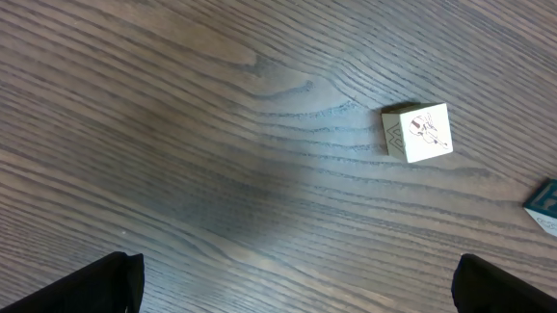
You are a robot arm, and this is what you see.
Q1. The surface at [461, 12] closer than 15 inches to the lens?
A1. Yes.

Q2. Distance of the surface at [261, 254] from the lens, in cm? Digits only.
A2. 22.2

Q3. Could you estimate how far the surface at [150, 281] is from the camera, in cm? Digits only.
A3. 21.9

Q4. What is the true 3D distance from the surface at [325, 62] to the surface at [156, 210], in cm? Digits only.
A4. 15.0

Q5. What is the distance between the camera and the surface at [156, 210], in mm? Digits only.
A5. 212

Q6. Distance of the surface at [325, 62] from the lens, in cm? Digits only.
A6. 20.7

